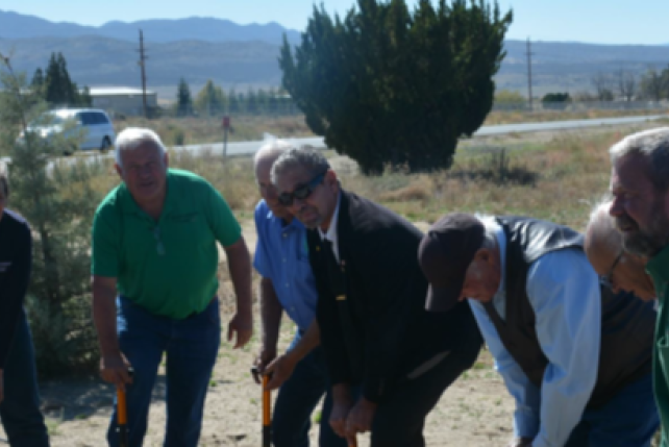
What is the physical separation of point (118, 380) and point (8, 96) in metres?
4.79

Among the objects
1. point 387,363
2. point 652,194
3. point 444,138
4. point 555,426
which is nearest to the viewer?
point 652,194

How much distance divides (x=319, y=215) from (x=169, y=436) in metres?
1.92

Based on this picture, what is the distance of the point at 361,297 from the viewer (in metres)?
4.73

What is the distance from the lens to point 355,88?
3263cm

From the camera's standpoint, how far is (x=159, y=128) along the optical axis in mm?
62024

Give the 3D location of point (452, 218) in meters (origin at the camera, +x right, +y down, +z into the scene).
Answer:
(0.39, -0.02, 3.86)

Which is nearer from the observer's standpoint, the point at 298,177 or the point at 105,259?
the point at 298,177

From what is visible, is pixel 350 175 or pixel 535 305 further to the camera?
pixel 350 175

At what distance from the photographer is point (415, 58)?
1269 inches

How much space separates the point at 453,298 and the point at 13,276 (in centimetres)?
265

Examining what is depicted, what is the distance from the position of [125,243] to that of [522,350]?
2701 mm

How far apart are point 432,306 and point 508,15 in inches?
1203

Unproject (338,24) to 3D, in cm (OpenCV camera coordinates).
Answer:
(12, -545, 3279)

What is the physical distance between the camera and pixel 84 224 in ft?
33.1

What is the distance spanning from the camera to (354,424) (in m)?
4.69

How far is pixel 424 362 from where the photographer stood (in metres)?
4.53

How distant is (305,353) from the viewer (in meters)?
5.35

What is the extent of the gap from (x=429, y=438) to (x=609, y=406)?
12.5 ft

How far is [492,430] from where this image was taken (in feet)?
25.1

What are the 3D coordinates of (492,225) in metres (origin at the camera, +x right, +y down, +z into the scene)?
(0.53, 0.01, 3.94)

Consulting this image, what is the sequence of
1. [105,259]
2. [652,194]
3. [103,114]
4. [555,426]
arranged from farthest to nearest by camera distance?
[103,114] → [105,259] → [555,426] → [652,194]
